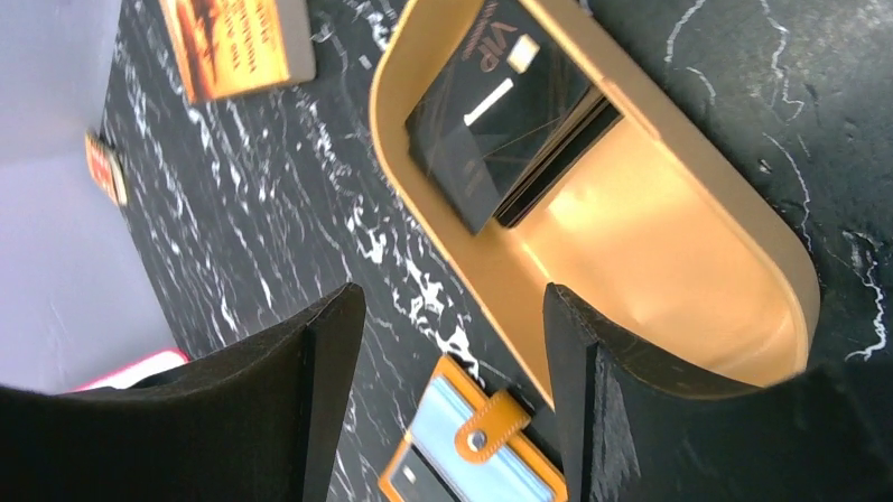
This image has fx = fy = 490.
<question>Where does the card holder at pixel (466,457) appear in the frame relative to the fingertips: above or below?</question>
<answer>below</answer>
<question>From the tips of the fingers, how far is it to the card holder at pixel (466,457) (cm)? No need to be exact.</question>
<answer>14 cm</answer>
